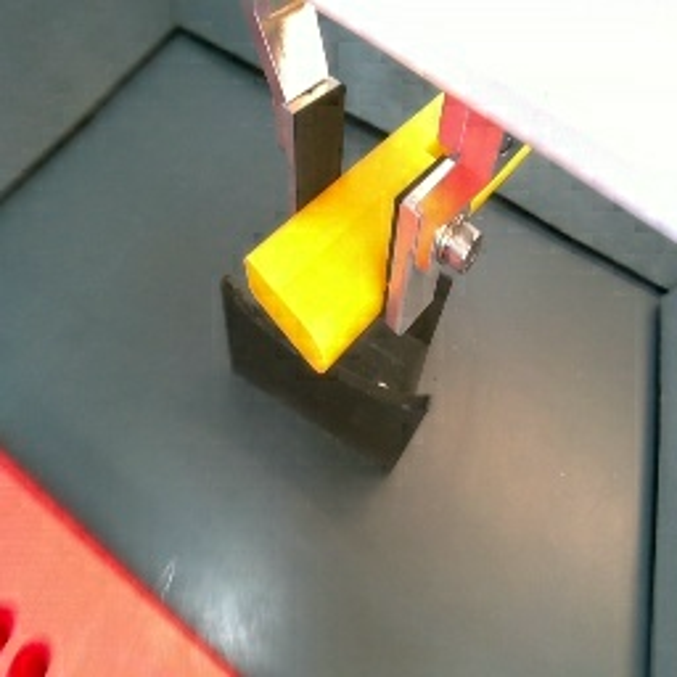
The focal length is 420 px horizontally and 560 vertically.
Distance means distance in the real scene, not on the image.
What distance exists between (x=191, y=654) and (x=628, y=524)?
0.275 m

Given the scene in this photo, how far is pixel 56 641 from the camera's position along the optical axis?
0.170 m

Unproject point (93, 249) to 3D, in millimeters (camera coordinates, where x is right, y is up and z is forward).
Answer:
(-177, 52, 308)

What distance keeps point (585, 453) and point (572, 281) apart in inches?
4.72

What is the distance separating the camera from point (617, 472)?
0.286 m

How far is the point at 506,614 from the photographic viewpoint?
0.793 feet

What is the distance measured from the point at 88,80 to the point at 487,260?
0.363 metres

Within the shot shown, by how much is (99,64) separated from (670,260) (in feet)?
1.679

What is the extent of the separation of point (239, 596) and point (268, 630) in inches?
0.84

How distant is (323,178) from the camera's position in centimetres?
15.8

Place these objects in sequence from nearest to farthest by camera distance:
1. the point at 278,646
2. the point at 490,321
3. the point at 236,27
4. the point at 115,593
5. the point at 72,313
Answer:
the point at 115,593 < the point at 278,646 < the point at 72,313 < the point at 490,321 < the point at 236,27

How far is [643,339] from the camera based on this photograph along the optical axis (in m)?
0.337

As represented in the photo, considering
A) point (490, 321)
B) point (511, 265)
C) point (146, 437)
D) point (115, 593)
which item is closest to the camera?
point (115, 593)

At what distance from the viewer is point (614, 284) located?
0.357 meters

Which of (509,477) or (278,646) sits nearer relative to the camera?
(278,646)

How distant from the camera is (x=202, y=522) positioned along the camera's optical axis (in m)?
0.242

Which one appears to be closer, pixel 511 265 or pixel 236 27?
pixel 511 265

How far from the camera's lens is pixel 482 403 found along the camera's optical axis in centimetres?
29.6

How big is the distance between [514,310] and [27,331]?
1.170 feet

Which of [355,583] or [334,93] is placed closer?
[334,93]

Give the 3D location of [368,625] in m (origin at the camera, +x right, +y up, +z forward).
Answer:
(0.022, -0.120, 0.231)

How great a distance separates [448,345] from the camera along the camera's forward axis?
1.023 feet

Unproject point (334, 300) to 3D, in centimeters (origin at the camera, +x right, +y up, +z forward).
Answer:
(0.1, 1.0, 13.6)
